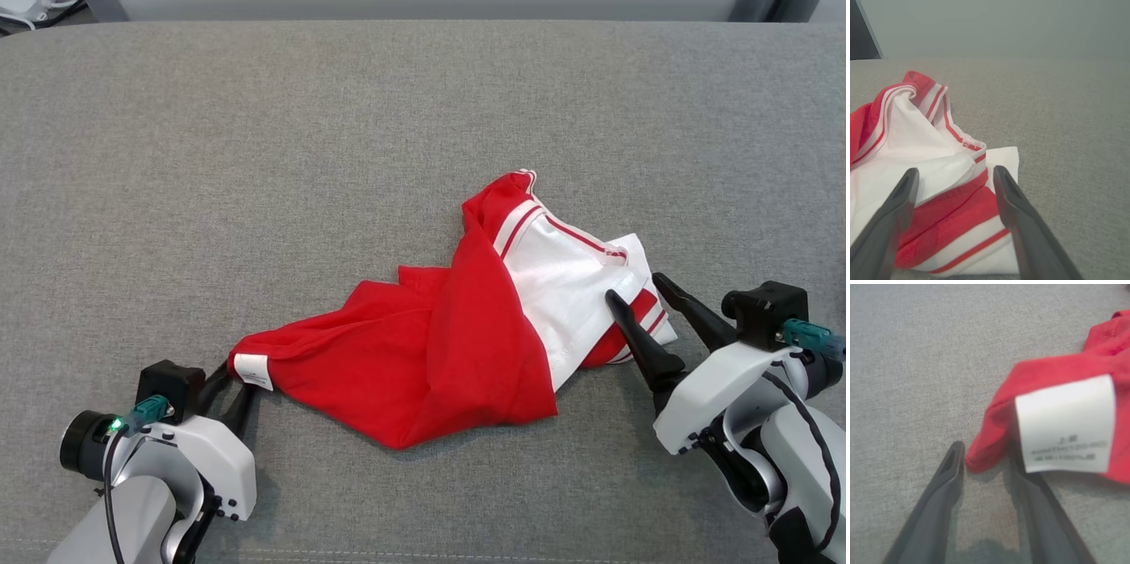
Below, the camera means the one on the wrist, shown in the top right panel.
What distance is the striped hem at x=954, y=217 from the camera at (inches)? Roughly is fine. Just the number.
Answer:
4
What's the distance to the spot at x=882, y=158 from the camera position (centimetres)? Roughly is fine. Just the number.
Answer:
13
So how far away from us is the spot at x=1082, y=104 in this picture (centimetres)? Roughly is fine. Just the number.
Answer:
22
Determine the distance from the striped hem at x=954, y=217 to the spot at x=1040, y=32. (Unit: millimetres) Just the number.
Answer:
610
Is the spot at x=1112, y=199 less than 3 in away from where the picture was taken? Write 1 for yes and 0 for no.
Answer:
0
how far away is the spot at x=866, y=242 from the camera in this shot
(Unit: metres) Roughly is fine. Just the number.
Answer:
0.05
